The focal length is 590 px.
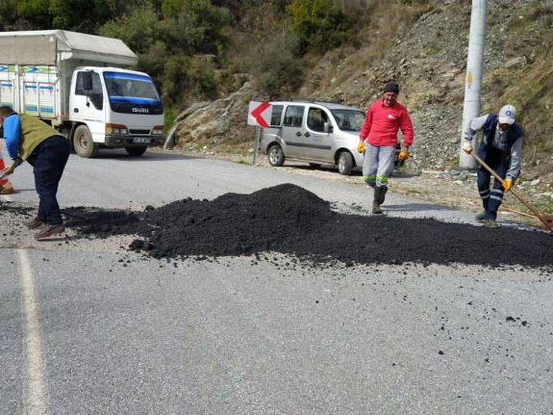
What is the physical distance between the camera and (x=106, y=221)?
26.5 feet

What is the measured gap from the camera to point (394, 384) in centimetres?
384

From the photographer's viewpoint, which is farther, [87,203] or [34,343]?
[87,203]

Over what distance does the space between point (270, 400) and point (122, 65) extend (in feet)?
54.4

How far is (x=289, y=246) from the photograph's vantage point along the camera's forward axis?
714cm

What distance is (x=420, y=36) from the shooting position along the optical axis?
22.5m

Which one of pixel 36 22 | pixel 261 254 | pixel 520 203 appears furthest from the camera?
pixel 36 22

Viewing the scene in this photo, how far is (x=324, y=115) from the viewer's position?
622 inches

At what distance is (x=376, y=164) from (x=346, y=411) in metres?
6.55

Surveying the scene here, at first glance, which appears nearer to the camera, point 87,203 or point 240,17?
point 87,203

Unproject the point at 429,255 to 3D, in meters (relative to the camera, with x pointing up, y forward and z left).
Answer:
(-0.56, 6.88, -1.78)

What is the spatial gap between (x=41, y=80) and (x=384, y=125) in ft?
40.0

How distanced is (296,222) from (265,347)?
11.0ft

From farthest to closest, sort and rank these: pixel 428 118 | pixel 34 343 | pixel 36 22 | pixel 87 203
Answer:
pixel 36 22 → pixel 428 118 → pixel 87 203 → pixel 34 343

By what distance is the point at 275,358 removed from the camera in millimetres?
4180

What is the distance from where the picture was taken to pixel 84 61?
1746cm

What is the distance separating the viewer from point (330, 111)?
15683mm

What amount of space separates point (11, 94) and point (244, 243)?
14.8 metres

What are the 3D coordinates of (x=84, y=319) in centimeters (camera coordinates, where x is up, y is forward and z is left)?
(-90, 479, 154)

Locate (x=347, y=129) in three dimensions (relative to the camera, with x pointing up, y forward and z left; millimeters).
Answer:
(2017, 15348, -1845)

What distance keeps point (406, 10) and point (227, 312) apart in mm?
22082

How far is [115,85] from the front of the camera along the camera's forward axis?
16.5 meters

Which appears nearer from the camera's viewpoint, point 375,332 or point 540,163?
point 375,332
